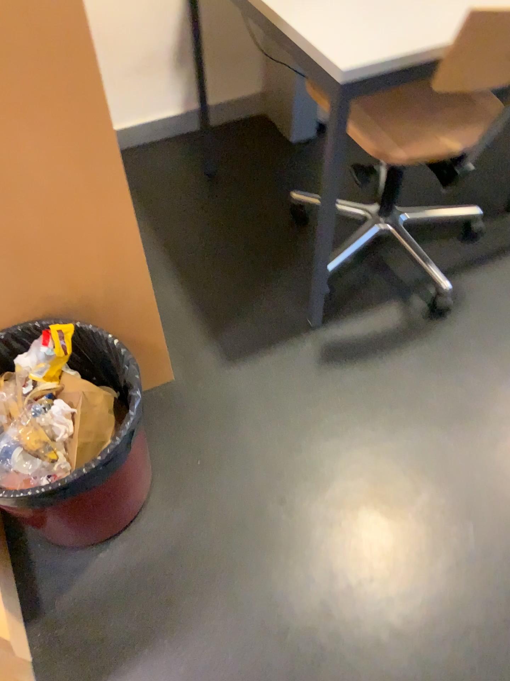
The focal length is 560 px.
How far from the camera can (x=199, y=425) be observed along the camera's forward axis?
1387 mm

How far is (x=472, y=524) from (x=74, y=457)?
85 centimetres

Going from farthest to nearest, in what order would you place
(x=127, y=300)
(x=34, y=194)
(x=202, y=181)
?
(x=202, y=181), (x=127, y=300), (x=34, y=194)

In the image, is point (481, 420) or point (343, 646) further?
point (481, 420)

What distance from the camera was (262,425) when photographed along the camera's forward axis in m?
1.38

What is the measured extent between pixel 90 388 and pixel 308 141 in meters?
1.41

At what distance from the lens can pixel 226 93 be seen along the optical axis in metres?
2.11

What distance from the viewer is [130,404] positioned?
105cm

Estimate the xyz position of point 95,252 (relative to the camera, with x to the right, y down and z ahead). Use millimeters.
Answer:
(-298, -152, 1061)

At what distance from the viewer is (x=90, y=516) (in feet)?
3.60

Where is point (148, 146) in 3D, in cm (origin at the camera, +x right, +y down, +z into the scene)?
(-39, -69, 207)

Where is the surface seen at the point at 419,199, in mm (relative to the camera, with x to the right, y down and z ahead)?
(537, -433, 1825)

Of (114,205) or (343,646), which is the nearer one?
(114,205)

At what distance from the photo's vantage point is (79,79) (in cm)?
81

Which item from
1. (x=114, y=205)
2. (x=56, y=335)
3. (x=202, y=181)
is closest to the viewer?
(x=114, y=205)

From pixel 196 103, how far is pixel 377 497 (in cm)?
150

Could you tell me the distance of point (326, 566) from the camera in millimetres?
1177

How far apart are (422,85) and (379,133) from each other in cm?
22

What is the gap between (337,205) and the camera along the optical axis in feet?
5.67

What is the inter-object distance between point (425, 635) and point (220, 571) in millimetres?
419

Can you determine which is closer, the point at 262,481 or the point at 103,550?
the point at 103,550

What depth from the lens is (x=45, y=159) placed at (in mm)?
885

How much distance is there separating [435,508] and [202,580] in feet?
1.74
